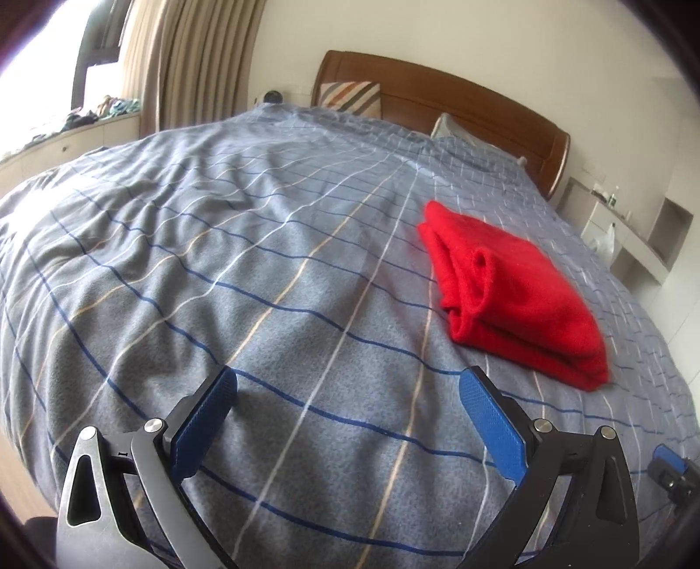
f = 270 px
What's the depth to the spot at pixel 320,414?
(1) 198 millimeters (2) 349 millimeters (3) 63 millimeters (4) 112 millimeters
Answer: 4
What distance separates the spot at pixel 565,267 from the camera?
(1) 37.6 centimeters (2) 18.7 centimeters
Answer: 1
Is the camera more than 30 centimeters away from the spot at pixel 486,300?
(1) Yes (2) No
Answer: 2
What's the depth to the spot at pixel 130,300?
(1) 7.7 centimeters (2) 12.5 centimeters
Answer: 2
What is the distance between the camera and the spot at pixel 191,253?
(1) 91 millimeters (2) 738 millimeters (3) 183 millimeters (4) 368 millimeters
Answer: 3
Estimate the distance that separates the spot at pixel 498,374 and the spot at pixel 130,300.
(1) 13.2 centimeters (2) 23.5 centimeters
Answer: 2
